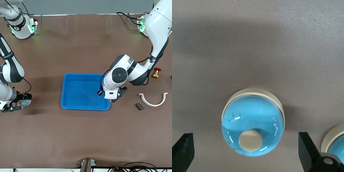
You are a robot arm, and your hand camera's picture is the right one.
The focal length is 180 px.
How far is the bell at column 252, row 128 displaced sideways from the gripper fingers, in mm? Around 6 millimeters to the right.
In the eye-in-hand camera, how far vertically is the bell at column 252, row 128 from the gripper's approach line, in mm? You need 13 millimeters up.
